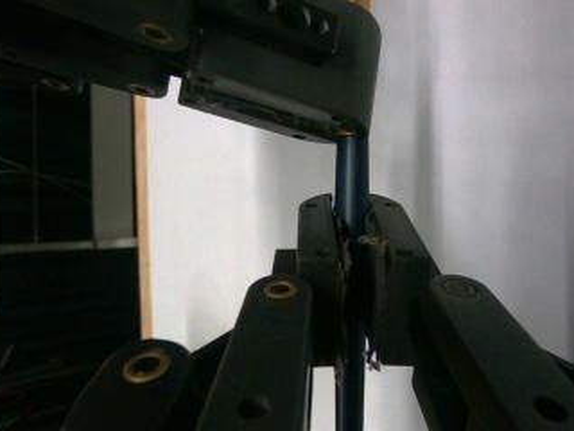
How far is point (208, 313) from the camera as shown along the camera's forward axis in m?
0.303

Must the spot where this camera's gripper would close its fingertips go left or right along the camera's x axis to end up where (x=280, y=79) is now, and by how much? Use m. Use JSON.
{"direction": "left", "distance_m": 0.018}

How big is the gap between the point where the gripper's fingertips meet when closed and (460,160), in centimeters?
6.1

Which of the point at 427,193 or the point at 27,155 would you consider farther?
the point at 27,155

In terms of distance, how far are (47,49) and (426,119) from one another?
4.89 inches

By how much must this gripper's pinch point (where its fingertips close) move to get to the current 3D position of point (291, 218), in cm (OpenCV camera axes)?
(-1.4, -0.6, 10.6)

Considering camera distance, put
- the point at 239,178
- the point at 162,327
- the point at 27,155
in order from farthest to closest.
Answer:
the point at 27,155, the point at 162,327, the point at 239,178

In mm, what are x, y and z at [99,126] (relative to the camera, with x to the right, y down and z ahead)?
(-763, -363, 1634)

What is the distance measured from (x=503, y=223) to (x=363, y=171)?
73mm

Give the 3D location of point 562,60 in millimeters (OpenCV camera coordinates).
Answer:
(83, -47, 112)

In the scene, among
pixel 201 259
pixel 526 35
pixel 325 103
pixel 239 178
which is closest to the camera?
pixel 325 103

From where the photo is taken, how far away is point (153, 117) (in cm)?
38.5

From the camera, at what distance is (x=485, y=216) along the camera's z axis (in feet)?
0.434

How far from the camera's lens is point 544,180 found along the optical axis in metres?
0.117

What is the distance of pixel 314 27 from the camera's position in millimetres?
72

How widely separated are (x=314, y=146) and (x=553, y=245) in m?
0.119

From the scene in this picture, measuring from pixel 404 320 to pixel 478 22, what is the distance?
0.372 ft

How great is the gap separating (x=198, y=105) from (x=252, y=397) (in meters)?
0.060

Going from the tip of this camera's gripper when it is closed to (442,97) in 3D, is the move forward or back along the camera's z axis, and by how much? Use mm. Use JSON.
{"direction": "forward", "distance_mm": 31}

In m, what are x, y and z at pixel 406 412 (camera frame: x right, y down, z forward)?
(0.050, 0.083, 0.161)

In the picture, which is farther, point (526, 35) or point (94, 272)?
point (94, 272)

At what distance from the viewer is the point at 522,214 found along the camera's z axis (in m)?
0.122

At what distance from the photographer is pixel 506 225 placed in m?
0.126

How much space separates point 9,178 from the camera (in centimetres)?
153.0

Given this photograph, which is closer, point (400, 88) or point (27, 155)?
point (400, 88)

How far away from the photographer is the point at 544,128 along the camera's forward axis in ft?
0.382

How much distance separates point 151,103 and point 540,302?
0.369m
